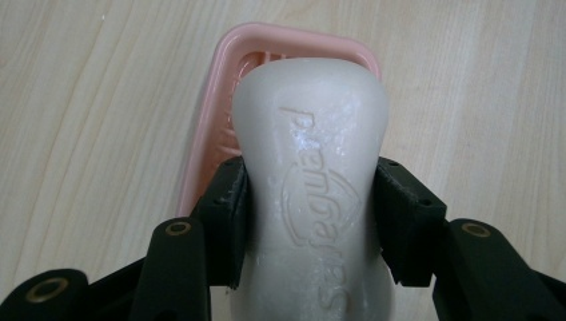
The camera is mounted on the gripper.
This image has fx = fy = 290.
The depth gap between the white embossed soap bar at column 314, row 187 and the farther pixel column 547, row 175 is 9.5 centimetres.
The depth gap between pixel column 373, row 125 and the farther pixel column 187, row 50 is 10.3 centimetres.
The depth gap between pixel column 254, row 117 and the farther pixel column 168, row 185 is 9.6 centimetres.
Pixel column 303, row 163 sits 7.2 centimetres from the camera.
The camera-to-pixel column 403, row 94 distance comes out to 17.4 centimetres.
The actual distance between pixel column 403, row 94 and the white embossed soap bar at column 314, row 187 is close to 12.9 centimetres.
